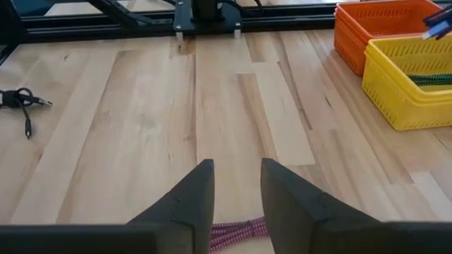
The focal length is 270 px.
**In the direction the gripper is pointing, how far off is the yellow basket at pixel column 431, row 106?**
The fingertips would draw even with the yellow basket at pixel column 431, row 106 after a forward move of 17.8 cm.

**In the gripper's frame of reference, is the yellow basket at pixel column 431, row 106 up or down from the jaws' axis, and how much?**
The TCP, moving up or down in the end effector's frame to center on the yellow basket at pixel column 431, row 106, needs to go 2.6 cm down.

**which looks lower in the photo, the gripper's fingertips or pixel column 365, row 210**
In the photo, pixel column 365, row 210 appears lower than the gripper's fingertips.

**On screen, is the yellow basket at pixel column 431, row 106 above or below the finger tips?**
The yellow basket at pixel column 431, row 106 appears above the finger tips in the photo.

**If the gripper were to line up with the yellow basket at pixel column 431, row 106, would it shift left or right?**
Relative to my fingers, the yellow basket at pixel column 431, row 106 is on my right.

